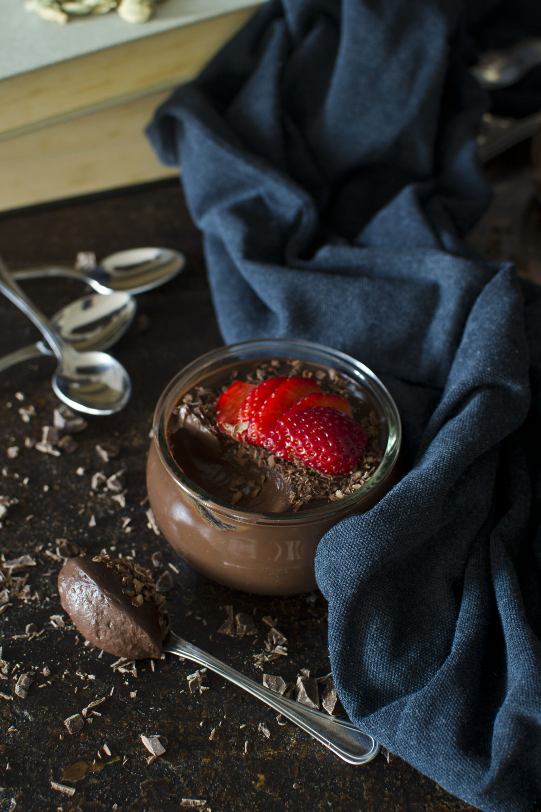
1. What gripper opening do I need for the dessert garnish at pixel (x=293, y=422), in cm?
2.9 centimetres wide.
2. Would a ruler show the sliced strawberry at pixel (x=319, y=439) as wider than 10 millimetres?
Yes.
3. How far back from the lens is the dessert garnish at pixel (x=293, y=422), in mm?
I'd say 326 millimetres.
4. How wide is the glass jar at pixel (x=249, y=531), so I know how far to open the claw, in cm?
Around 8.9 centimetres, I'd say.
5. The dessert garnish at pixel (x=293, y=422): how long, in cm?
around 5.2 centimetres
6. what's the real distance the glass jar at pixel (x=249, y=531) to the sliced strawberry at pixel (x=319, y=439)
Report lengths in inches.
The distance is about 1.5 inches.
